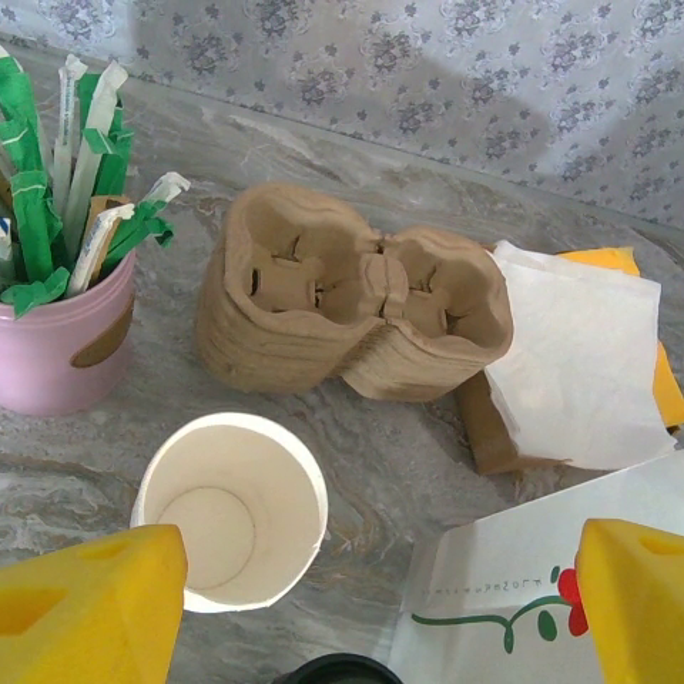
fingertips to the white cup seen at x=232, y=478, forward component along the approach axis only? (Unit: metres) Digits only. 0.202
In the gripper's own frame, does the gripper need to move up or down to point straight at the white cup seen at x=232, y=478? down
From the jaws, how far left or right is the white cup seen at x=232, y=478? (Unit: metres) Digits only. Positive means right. -0.088
